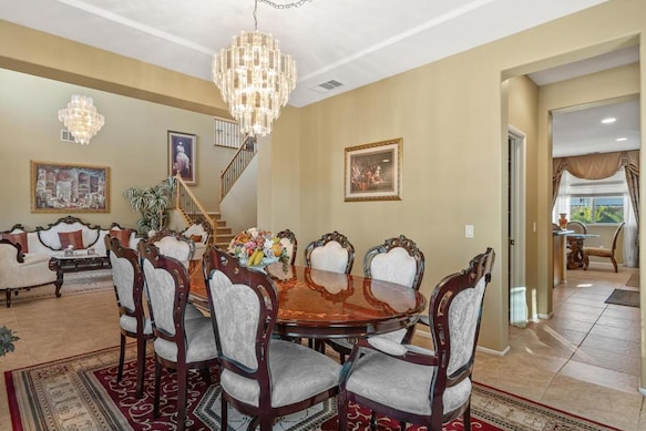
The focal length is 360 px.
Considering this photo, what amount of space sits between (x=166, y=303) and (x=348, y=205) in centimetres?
278

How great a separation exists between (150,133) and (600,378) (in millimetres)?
9411

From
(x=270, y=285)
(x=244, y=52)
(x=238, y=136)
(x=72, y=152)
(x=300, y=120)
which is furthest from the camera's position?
(x=238, y=136)

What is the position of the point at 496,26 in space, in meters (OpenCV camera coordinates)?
(1.41, -1.54, 2.97)

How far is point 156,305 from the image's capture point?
6.92 feet

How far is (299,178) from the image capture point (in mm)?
5036

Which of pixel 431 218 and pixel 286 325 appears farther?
pixel 431 218

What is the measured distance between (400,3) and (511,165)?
2.24 m

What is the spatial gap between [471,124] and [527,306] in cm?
236

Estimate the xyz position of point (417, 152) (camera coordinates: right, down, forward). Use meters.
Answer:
(0.97, -0.65, 3.75)

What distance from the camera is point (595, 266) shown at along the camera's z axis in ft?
28.5

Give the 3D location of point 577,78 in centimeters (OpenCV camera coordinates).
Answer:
(286, -154, 412)

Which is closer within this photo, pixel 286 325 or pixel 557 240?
pixel 286 325

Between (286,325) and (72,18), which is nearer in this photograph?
(286,325)

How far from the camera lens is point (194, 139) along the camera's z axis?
9.60 metres

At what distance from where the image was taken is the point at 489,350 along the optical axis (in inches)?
128

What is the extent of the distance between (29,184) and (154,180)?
8.06ft

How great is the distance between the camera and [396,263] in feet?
8.92

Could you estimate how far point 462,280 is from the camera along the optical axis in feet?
4.76

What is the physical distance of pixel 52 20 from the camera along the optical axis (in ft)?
9.40

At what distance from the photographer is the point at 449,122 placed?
3.49 meters

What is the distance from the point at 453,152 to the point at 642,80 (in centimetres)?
137

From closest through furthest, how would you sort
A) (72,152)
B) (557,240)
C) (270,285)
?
(270,285)
(557,240)
(72,152)
